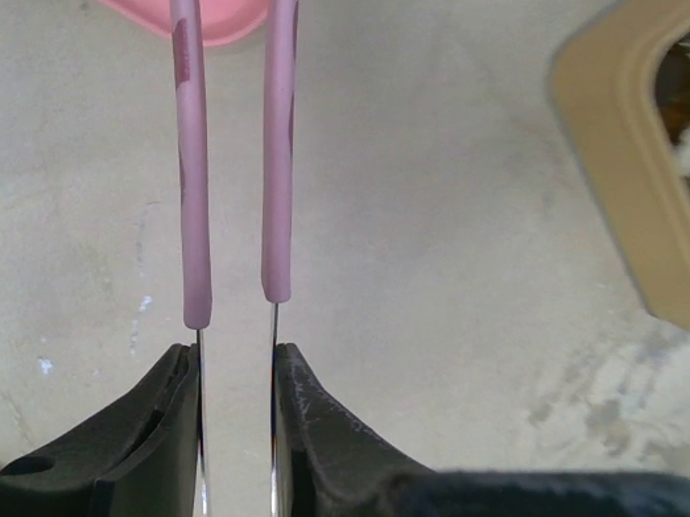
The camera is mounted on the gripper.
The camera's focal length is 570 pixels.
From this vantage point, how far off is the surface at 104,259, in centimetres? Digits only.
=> 23.8
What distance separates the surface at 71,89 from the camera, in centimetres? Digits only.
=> 21.3
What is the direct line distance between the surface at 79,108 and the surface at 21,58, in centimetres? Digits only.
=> 2.8
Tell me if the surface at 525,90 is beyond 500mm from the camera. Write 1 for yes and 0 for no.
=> 0
